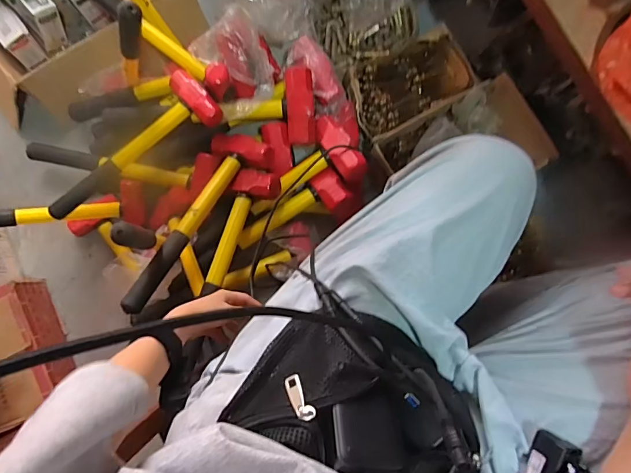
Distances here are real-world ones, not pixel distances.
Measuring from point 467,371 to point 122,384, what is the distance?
0.316 m

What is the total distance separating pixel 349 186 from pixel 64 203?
49.7 cm

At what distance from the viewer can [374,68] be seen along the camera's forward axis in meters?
0.802

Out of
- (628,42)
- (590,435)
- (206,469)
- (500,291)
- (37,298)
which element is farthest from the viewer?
(37,298)

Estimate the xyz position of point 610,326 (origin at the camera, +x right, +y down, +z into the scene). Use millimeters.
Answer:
(271, 82, 390)

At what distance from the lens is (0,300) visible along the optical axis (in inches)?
26.91

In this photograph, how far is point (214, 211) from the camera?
78.3 centimetres

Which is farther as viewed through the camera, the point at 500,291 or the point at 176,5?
the point at 176,5

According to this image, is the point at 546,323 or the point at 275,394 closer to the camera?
the point at 275,394

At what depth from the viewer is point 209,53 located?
720 millimetres

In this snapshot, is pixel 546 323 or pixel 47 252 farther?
pixel 47 252

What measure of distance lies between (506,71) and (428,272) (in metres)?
0.591

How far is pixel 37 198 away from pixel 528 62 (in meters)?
1.009

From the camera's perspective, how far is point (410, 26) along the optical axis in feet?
2.744

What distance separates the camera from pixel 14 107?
76.0cm

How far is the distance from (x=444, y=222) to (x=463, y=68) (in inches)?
22.59

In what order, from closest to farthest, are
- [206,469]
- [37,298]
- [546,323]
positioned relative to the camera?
[206,469]
[546,323]
[37,298]

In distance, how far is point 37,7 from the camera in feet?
2.411

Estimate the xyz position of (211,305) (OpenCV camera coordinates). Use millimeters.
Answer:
(-146, 97, 572)

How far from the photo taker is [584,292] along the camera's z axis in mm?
432

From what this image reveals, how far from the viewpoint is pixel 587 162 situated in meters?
0.754

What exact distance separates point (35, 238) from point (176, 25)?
0.507 m

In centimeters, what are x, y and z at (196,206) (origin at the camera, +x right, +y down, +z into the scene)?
(-20.4, -5.1, 69.9)
